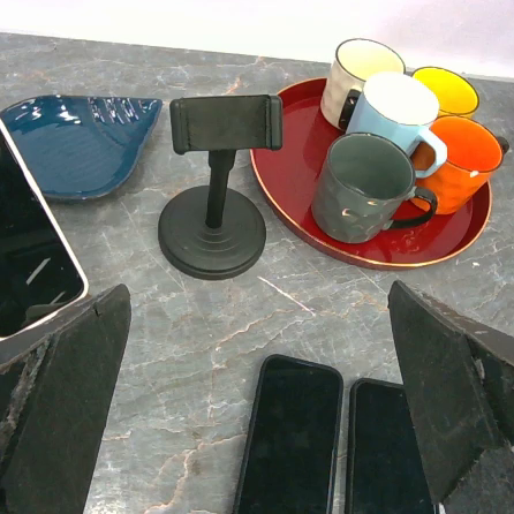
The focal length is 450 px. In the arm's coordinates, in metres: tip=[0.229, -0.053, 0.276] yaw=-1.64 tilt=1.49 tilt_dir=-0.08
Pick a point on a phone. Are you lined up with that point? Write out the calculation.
Phone: at (287, 470)
Going straight down, the gripper lands at: (208, 448)
Gap right in the image: about 0.062 m
Gap up in the image: about -0.017 m
Image right, in the arm's axes = (cos(yaw), sin(yaw)) = (cos(-1.64), sin(-1.64)) = (-0.069, -0.998)
Image up, in the arm's axes = (-sin(yaw), cos(yaw)) = (0.998, -0.069)
Move = gap right * image right + gap up * image up = 0.062 * (-0.069, -0.998) + (-0.017) * (0.998, -0.069) = (-0.021, -0.061) m
Target = tip + move = (0.229, -0.053) + (-0.021, -0.061) = (0.208, -0.114) m
Length of the move = sqrt((-0.021)^2 + (-0.061)^2) = 0.065 m
Lined up (within 0.02 m)? 0.065 >= 0.02, so no
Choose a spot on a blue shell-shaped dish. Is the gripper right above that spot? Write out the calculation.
Blue shell-shaped dish: at (80, 144)
Going straight down, the gripper lands at: (208, 448)
Gap right in the image: about -0.165 m
Gap up in the image: about 0.303 m
Image right, in the arm's axes = (cos(yaw), sin(yaw)) = (cos(-1.64), sin(-1.64)) = (-0.069, -0.998)
Image up, in the arm's axes = (-sin(yaw), cos(yaw)) = (0.998, -0.069)
Move = gap right * image right + gap up * image up = -0.165 * (-0.069, -0.998) + 0.303 * (0.998, -0.069) = (0.314, 0.144) m
Target = tip + move = (0.229, -0.053) + (0.314, 0.144) = (0.543, 0.091) m
Length of the move = sqrt(0.314^2 + 0.144^2) = 0.345 m
Lined up (within 0.02 m)? 0.345 >= 0.02, so no
